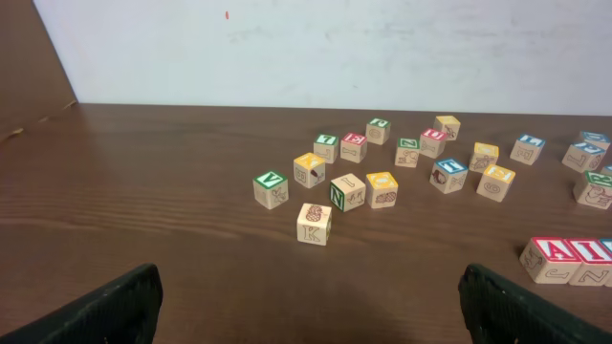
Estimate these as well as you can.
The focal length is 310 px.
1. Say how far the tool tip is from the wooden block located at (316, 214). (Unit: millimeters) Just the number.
218
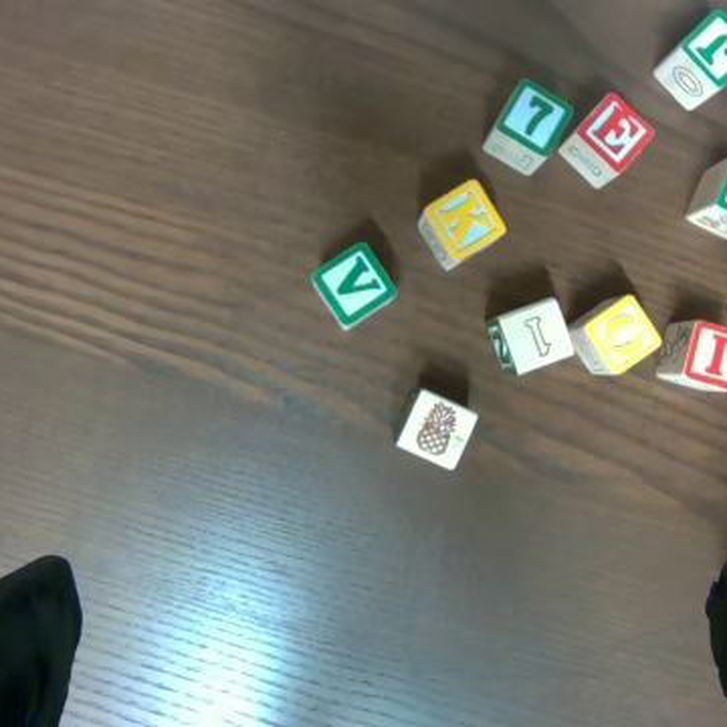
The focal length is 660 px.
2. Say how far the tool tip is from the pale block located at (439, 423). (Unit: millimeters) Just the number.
216
